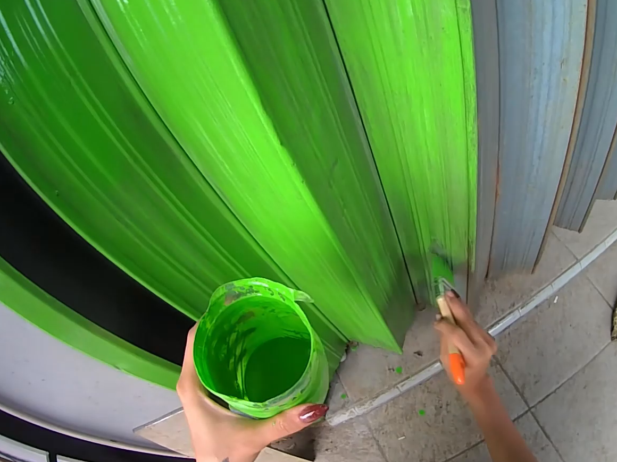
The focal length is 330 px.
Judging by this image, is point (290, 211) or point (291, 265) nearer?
point (290, 211)

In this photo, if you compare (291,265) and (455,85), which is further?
(291,265)

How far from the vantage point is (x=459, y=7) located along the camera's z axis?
17.1 centimetres

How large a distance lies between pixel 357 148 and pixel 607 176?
0.621 meters

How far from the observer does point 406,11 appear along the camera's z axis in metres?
0.197

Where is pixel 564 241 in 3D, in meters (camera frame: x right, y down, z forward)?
(0.583, 0.020, 0.587)

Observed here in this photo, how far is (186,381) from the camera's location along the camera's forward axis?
202 millimetres

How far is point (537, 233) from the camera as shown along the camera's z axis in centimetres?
47.7

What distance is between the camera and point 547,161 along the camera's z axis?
35.4cm

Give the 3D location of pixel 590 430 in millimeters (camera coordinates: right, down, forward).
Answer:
(514, 395, 360)

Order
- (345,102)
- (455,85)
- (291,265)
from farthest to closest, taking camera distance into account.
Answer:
1. (291,265)
2. (345,102)
3. (455,85)

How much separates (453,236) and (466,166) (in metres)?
0.128

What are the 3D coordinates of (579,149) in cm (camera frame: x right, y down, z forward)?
(45.1, -15.1, 40.5)

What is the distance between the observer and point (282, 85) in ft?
0.683

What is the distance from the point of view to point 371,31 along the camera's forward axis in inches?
8.90

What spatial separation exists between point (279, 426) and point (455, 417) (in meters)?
0.495

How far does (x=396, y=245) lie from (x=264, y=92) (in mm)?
319

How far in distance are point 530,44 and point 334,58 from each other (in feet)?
0.686

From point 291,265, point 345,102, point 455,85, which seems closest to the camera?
point 455,85

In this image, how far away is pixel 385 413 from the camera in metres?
0.570

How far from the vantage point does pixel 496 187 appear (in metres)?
0.415

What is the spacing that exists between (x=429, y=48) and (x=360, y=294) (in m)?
0.291
